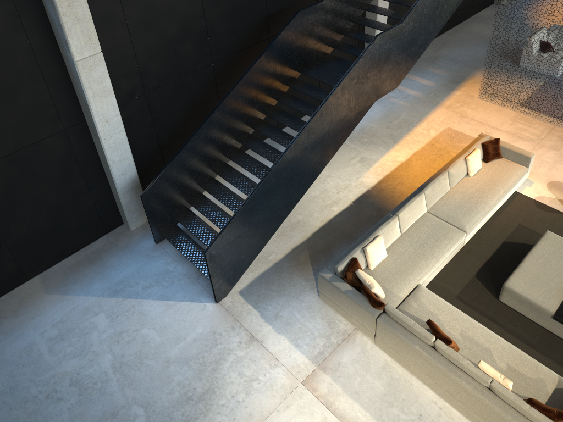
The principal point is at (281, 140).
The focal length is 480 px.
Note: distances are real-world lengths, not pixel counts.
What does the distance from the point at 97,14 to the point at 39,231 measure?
3.55 metres

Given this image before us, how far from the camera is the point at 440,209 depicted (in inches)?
316

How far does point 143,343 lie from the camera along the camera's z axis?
6.84 metres

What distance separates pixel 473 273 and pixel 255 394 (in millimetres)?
3699

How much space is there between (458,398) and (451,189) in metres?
3.61

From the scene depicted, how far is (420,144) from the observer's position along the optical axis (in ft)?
33.2

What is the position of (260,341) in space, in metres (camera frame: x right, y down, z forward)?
(-0.29, 2.81, 6.73)

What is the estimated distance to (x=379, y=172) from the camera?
31.2ft

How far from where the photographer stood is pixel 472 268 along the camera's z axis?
294 inches

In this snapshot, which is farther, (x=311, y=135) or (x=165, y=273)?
(x=165, y=273)

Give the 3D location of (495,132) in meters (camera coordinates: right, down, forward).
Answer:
(4.56, -0.18, 10.30)

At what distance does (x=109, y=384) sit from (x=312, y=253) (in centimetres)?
348

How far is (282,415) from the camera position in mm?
5911

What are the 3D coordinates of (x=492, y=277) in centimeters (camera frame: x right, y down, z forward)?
(319, 208, 731)

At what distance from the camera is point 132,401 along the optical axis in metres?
6.17

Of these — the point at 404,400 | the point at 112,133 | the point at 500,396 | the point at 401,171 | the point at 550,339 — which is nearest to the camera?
the point at 500,396

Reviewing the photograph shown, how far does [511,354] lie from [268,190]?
12.3ft

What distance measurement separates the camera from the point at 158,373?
6453mm

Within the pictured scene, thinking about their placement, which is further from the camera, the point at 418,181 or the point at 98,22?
the point at 418,181

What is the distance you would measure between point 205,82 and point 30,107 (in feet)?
9.89

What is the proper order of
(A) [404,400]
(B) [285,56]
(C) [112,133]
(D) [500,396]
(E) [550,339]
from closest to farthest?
(D) [500,396] → (A) [404,400] → (E) [550,339] → (C) [112,133] → (B) [285,56]

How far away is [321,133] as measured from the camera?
7.44 metres

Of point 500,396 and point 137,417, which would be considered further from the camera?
point 137,417
